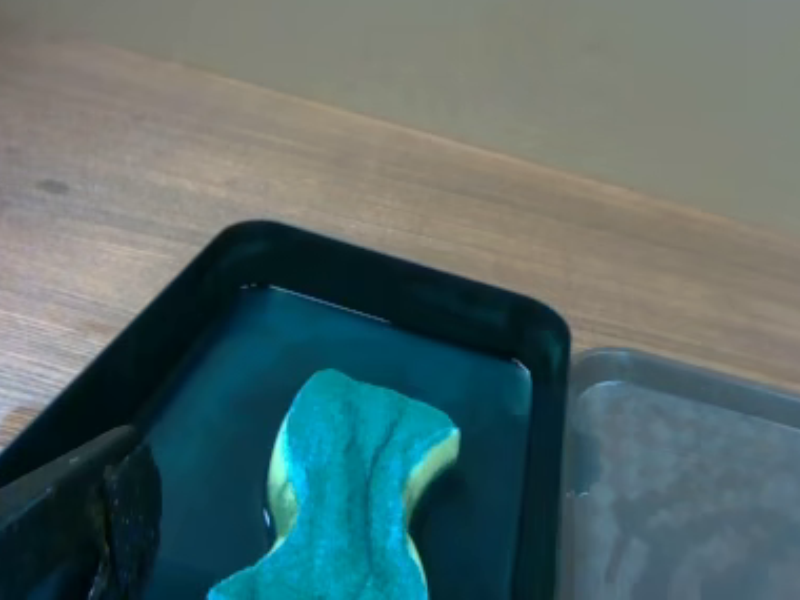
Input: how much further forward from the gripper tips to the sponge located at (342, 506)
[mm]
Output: 100 millimetres.
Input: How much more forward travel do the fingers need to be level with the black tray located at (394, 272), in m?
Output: 0.241 metres.
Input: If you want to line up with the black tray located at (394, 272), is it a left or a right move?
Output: Left.
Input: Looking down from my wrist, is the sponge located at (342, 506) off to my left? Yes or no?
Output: Yes.
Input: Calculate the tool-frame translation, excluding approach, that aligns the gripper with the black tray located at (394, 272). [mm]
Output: Left by 55 millimetres; down by 109 millimetres.
